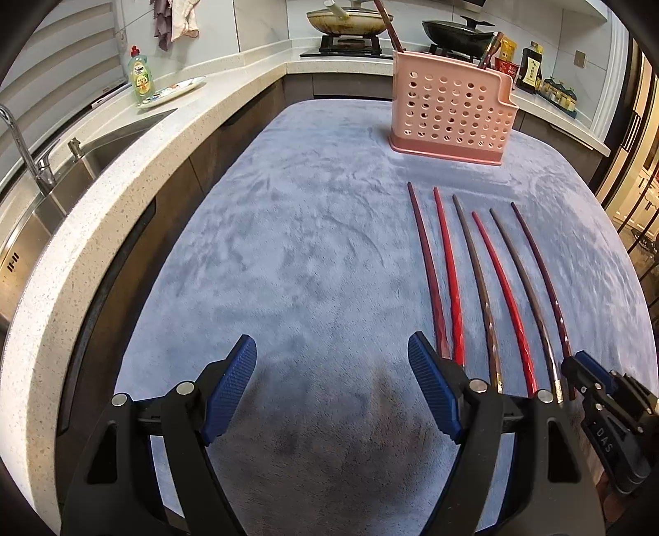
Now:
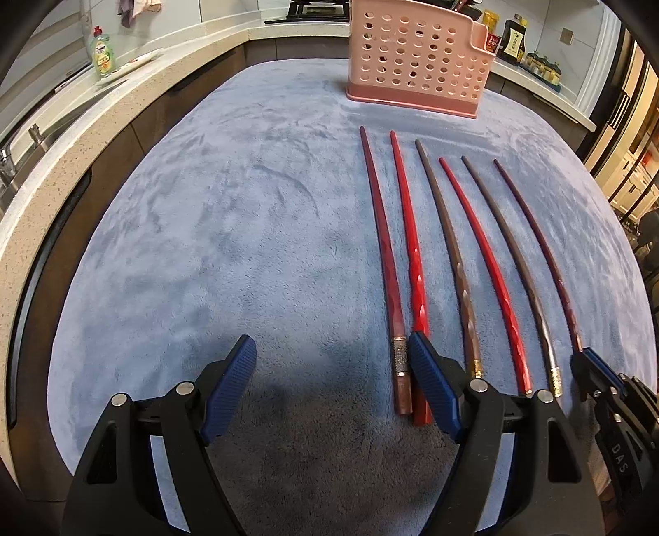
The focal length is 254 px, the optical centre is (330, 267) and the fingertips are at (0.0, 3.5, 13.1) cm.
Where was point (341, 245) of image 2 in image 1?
[402, 289]
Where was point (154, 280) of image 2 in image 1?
[246, 312]
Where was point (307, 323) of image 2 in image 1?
[381, 348]
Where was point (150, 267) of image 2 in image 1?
[241, 301]
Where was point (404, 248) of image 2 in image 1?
[447, 291]
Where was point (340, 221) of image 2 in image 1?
[400, 270]
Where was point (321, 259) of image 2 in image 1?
[389, 301]
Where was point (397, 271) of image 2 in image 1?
[442, 309]
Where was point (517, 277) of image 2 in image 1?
[529, 311]
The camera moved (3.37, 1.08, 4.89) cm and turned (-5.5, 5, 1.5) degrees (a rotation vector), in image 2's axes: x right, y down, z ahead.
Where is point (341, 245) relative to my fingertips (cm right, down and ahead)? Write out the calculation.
Match in image 1: (402, 289)
Lens distortion: small
With the camera's turn undone = (402, 289) rotated by (5.5, -5, -1.5) degrees = (379, 263)
Shift in x = 379 - 341 = 38 px
Pixels from centre = 379 - 330 = 49 px
Depth = (focal length × move right - pixels from centre × move ahead) / shift = (254 × 3.37 - 49 × 4.89) / 38 = (855.98 - 239.61) / 38 = 616.37 / 38 = 16.2 cm
Right of the camera = (x - centre x) × depth / focal length = (341 - 330) × 16.2 / 254 = 0.7 cm
Down from the camera = (y - centre y) × depth / focal length = (245 - 267) × 16.2 / 254 = -1.4 cm
Offset = (right, down, depth) - fingertips = (0.7, -1.4, 16.2) - (0.0, 3.5, 13.1) = (0.7, -4.9, 3.1) cm
Between the fingers? no
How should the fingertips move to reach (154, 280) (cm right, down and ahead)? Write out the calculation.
Match in image 1: (246, 312)
Lens distortion: too large to triangulate
Estimated depth ≈ 13.6 cm
Right of the camera ≈ -11.4 cm
Down from the camera ≈ 0.8 cm
Offset = (right, down, depth) - fingertips = (-11.4, 0.8, 13.6) - (0.0, 3.5, 13.1) = (-11.4, -2.7, 0.5) cm
Between the fingers? no
